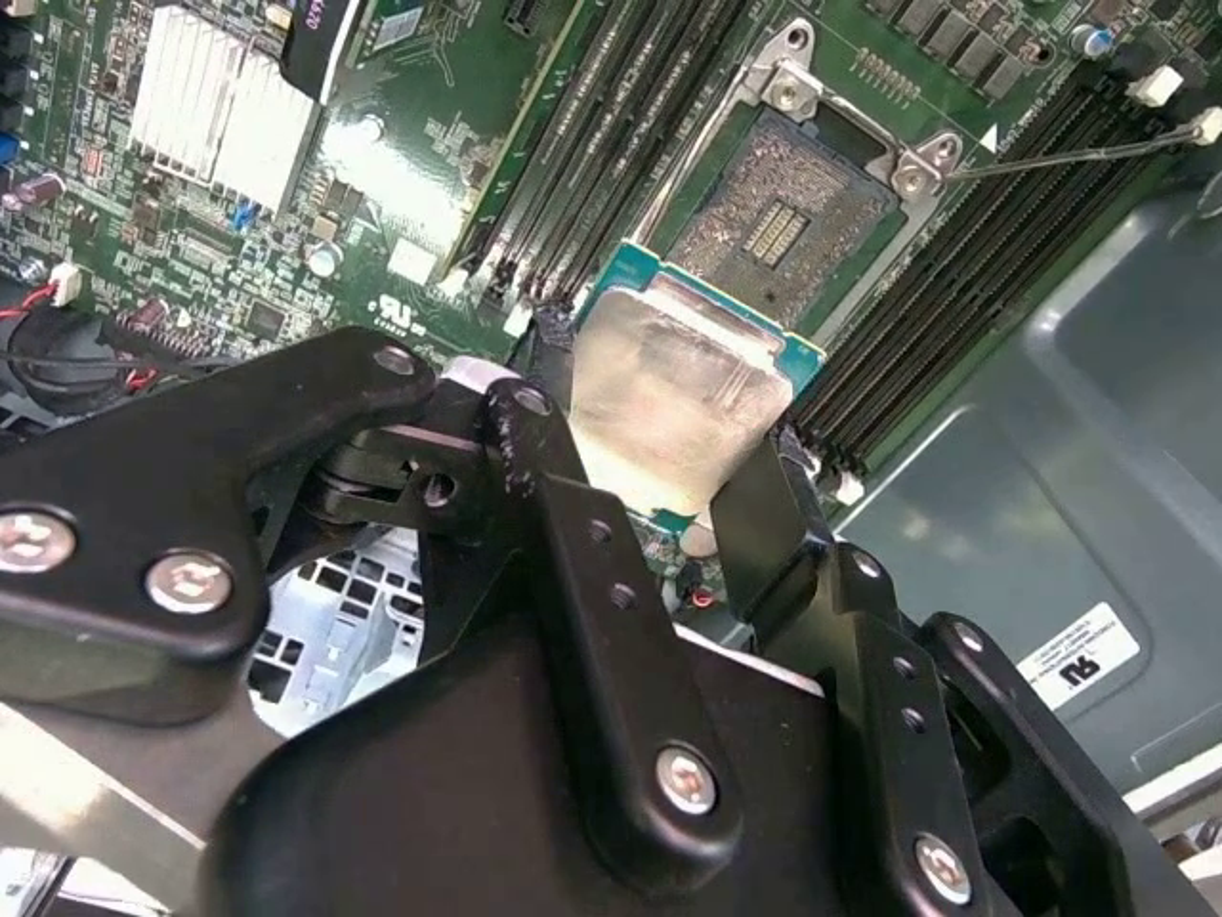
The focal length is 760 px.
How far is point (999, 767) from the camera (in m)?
0.097
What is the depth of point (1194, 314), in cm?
20.5
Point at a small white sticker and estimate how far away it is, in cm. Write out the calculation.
Pixel: (1096, 644)
Endpoints: (1061, 633), (1097, 682)
Apparent span = √((1097 − 1061)² + (682 − 633)²) = 61 px
Physical span ≈ 1.4 cm
Depth = focal length × physical span ÷ apparent span = 760 × 1.4 ÷ 61 = 17.4 cm
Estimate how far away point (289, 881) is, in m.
0.049
